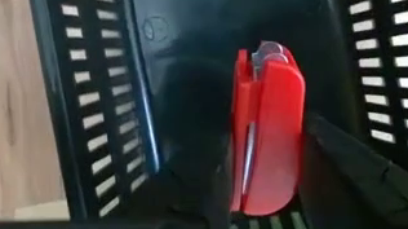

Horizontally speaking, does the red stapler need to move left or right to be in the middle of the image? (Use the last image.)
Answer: Left
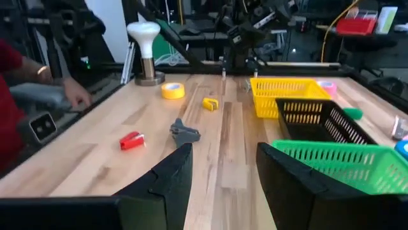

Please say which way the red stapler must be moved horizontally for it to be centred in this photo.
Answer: Right
